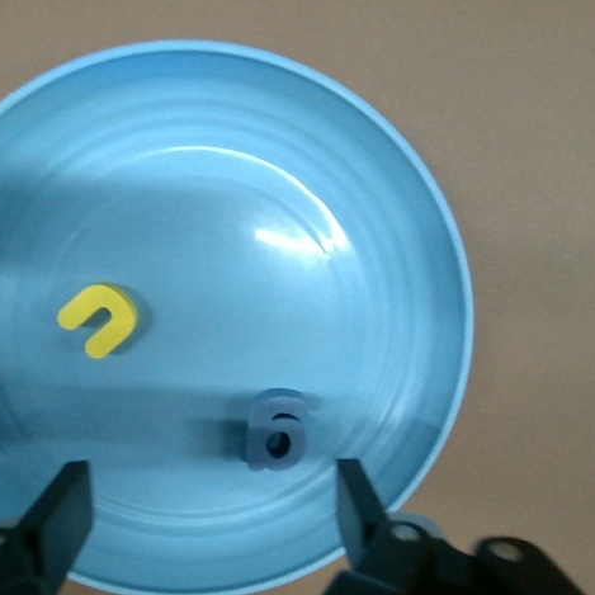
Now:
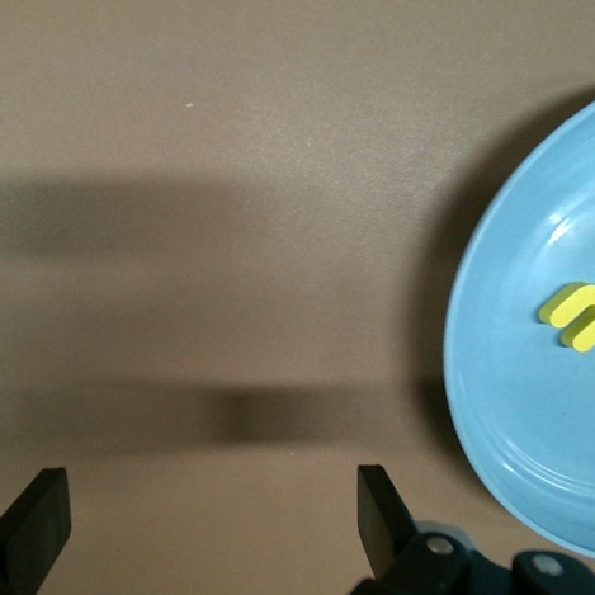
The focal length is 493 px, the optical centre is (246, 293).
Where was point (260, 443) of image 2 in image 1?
out of view
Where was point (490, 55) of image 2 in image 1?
out of view
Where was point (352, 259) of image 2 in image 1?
out of view
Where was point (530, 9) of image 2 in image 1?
out of view
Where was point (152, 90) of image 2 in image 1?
out of view
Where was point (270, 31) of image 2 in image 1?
out of view
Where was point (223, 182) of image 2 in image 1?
out of view
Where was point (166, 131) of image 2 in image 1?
out of view
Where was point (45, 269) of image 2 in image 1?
out of view
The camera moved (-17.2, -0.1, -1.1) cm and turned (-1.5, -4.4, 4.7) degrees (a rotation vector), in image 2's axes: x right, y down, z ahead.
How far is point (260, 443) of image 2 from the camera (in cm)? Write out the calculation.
In image 1: out of view, so can't triangulate
Estimated depth ≈ 21.2 cm
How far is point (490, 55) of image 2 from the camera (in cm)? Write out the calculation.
In image 1: out of view, so can't triangulate
Estimated depth ≈ 18.1 cm
